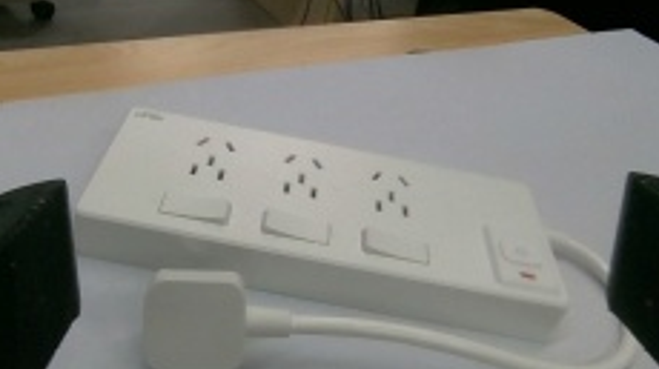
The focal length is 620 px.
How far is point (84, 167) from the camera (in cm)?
31.5
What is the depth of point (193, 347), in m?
0.222
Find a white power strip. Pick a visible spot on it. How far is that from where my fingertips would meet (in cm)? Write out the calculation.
Where the fingertips would meet: pixel (331, 210), depth ≈ 11.4 cm
White power strip: pixel (356, 230), depth ≈ 27.6 cm
Forward = object depth − fingertip depth = 27.6 − 11.4 = 16.2 cm
Right of the fingertips ≈ 2.5 cm
Down from the fingertips ≈ 2.0 cm
Distance = √(forward² + right² + down²) = √(16.2² + 2.5² + 2.0²) = 16.5 cm
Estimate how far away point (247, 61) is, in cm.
48.1
